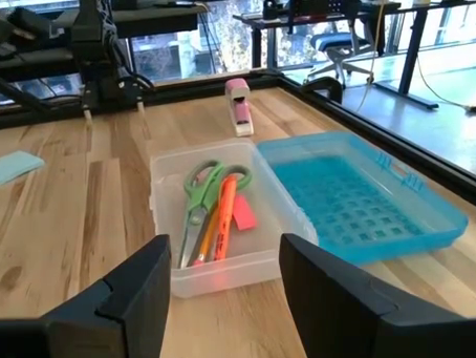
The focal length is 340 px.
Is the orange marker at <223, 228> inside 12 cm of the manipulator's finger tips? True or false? False.
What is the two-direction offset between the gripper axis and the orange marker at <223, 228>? Right by 1.4 cm and down by 9.4 cm.
